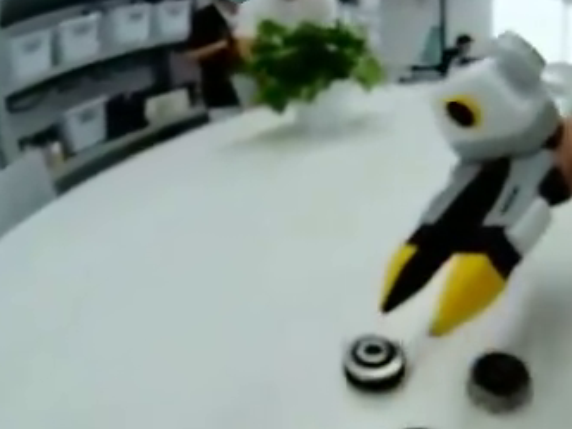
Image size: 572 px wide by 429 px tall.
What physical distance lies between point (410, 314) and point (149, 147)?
8.883 feet

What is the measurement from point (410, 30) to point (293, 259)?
484.3cm

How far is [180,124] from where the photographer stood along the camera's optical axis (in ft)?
9.10

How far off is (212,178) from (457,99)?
550mm

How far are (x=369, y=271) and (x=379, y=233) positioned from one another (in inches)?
2.86

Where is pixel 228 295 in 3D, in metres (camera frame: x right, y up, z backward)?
(-0.058, -0.075, -0.347)

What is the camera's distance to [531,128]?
0.579 ft

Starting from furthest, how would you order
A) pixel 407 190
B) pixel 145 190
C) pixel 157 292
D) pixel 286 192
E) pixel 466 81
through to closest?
1. pixel 145 190
2. pixel 286 192
3. pixel 407 190
4. pixel 157 292
5. pixel 466 81

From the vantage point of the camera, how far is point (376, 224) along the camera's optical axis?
41.6 centimetres

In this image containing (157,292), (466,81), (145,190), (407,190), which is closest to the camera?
(466,81)

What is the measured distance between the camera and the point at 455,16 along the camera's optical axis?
3988mm

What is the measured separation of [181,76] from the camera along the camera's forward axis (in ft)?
9.03

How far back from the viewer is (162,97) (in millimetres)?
2360

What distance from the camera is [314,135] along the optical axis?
87.7cm

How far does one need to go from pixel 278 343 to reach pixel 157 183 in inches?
22.81

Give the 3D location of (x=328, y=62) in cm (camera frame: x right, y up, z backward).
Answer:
(7.6, 34.3, -77.7)

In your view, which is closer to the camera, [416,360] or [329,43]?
[416,360]

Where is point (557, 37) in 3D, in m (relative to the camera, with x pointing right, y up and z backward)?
(3.078, 2.432, -3.259)

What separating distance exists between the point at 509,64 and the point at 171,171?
29.54 inches

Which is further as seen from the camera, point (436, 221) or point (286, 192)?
point (286, 192)

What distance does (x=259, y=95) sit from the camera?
87.2cm

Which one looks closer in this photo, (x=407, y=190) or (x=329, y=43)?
(x=407, y=190)

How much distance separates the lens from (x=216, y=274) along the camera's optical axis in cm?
38.4
